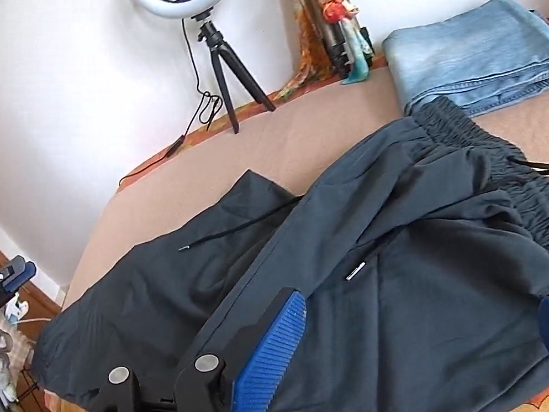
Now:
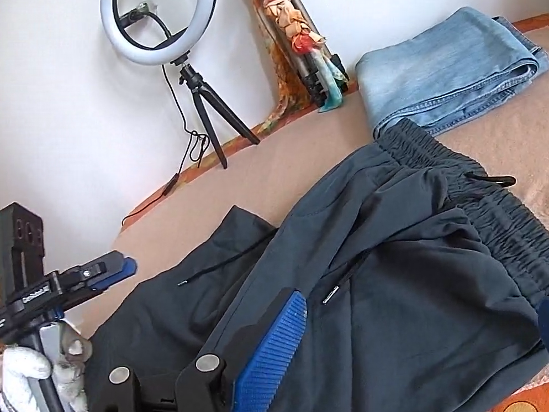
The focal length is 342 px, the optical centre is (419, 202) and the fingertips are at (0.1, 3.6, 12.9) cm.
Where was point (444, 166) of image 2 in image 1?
[486, 147]
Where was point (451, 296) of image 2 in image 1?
[491, 279]
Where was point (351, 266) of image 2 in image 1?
[380, 243]
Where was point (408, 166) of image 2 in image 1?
[444, 144]
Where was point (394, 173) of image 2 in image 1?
[430, 150]
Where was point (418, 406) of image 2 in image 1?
[454, 394]
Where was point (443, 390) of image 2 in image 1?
[481, 378]
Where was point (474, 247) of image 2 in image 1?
[517, 231]
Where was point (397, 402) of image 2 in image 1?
[430, 389]
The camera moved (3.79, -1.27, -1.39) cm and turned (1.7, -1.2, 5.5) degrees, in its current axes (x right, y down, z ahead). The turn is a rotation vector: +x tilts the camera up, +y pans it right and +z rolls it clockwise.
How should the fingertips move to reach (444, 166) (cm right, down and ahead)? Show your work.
Same point in image 1: (486, 147)
Lens distortion: small
With the camera's turn undone = (486, 147) rotated by (-1.7, 1.2, -5.5) degrees = (488, 151)
Shift in x = 488 - 444 = 44 px
Pixels from centre = 488 - 419 = 69 px
Depth = (focal length · move right - pixels from centre · move ahead) / shift = (342 · 3.79 - 69 · (-1.39)) / 44 = (1296.18 - (-95.91)) / 44 = 1392.09 / 44 = 31.6 cm
Right of the camera = (x - centre x) · depth / focal length = (444 - 419) · 31.6 / 342 = 2.3 cm
Down from the camera = (y - centre y) · depth / focal length = (166 - 202) · 31.6 / 342 = -3.3 cm
From the fingertips = (right, down, depth) - fingertips = (2.3, -3.3, 31.6) - (0.1, 3.6, 12.9) = (2.2, -6.9, 18.7) cm
If I closed now, would that point be between the fingertips? no
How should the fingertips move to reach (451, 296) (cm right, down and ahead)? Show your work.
Same point in image 1: (491, 279)
Lens distortion: small
With the camera's turn undone = (491, 279) rotated by (-1.7, 1.2, -5.5) degrees = (507, 282)
Shift in x = 507 - 451 = 56 px
Pixels from centre = 507 - 419 = 88 px
Depth = (focal length · move right - pixels from centre · move ahead) / shift = (342 · 3.79 - 88 · (-1.39)) / 56 = (1296.18 - (-122.32)) / 56 = 1418.5 / 56 = 25.3 cm
Right of the camera ≈ 2.4 cm
Down from the camera ≈ 7.2 cm
From the fingertips = (right, down, depth) - fingertips = (2.4, 7.2, 25.3) - (0.1, 3.6, 12.9) = (2.3, 3.6, 12.4) cm
If I closed now, would that point be between the fingertips? no
